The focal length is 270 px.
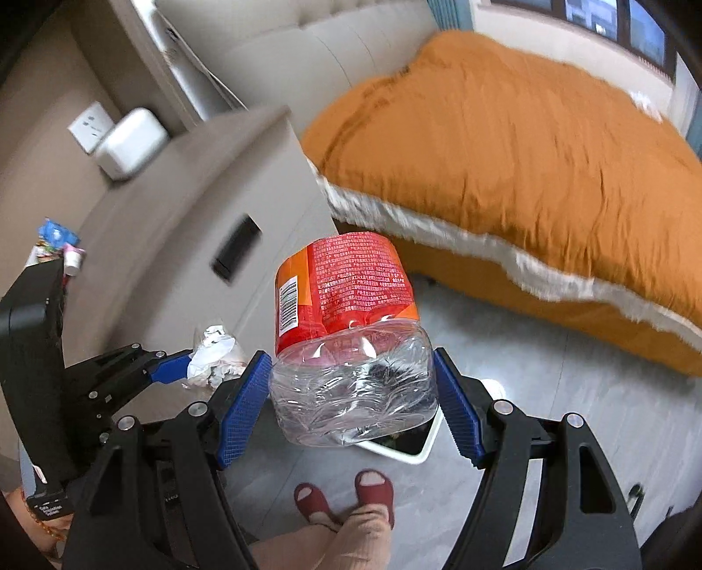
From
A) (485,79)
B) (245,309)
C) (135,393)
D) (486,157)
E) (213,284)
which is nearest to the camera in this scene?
(135,393)

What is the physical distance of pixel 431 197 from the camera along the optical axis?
1.768 ft

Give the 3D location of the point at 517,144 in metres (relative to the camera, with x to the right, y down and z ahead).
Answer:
(0.436, -0.370, 0.524)

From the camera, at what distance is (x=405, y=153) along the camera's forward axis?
576 millimetres

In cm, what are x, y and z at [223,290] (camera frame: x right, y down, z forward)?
(-15.1, 0.5, 30.0)

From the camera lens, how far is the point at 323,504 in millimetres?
675

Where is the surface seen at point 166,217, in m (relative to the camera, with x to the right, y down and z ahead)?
(-0.170, -0.064, 0.202)

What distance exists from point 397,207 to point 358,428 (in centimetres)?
55.1

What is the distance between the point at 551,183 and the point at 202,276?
689 mm

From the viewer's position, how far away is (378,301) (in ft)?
0.396

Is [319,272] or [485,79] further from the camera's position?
[485,79]

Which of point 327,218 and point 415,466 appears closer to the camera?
point 327,218

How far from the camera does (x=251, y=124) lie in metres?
0.252

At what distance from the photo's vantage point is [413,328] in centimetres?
11.0

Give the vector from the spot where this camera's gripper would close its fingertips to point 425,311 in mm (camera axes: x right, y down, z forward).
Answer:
(276, 54, 821)

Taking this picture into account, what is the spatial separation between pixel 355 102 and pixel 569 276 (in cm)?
70.2

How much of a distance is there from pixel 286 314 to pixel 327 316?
0.023 metres

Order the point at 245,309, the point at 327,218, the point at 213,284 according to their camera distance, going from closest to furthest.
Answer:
the point at 213,284, the point at 245,309, the point at 327,218

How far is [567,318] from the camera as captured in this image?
61.2 cm

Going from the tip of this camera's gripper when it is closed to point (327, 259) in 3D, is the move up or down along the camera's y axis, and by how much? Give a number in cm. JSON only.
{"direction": "up", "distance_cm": 5.0}

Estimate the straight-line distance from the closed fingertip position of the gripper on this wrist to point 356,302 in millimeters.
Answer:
31

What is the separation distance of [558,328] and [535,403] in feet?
0.964

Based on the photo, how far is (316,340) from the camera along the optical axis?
0.371 feet

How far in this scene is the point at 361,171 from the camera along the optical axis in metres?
0.595

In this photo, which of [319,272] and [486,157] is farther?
[486,157]

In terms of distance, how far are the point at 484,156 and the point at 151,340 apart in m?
0.705

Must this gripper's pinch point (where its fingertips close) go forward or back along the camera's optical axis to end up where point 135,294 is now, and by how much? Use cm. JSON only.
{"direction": "forward", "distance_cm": 6.0}
